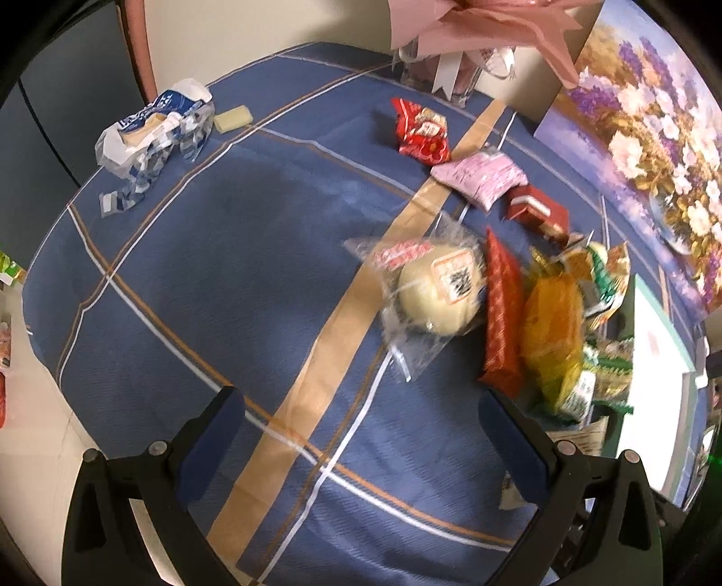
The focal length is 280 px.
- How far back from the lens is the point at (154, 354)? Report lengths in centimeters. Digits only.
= 15.3
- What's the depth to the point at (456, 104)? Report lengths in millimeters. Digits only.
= 314
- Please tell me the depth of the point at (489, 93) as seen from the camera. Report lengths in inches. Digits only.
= 13.8
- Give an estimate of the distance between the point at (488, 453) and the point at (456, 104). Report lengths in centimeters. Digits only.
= 44.0
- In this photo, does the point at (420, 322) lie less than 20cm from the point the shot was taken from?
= Yes
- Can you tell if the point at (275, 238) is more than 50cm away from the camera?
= No
